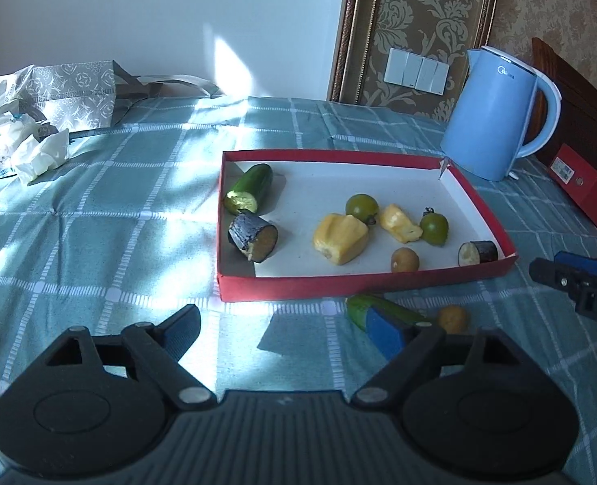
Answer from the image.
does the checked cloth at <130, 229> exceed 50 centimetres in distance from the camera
no
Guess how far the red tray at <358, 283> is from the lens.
23.8 centimetres
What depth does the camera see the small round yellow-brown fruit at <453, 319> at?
22.6 centimetres
